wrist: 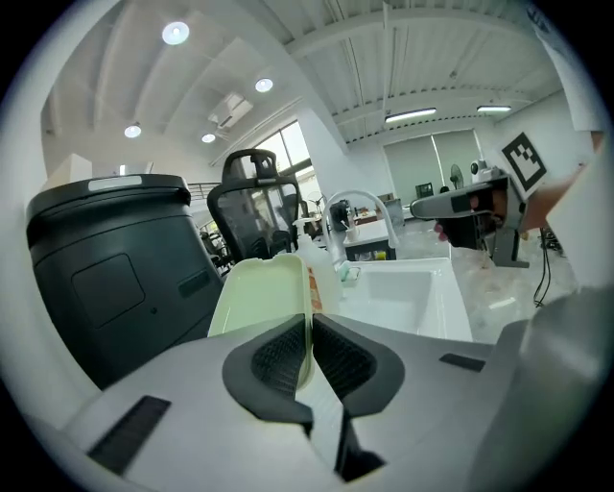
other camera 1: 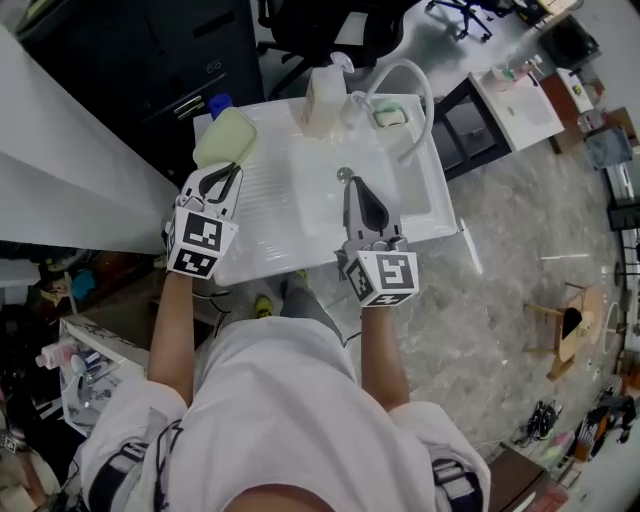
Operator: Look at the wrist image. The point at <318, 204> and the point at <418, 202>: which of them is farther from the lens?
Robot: I think the point at <318, 204>.
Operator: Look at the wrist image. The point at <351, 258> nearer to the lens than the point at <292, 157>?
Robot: yes
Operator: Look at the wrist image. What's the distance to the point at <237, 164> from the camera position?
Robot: Its depth is about 0.6 metres.
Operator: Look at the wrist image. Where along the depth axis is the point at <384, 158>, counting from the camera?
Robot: I'd estimate 3.9 metres.
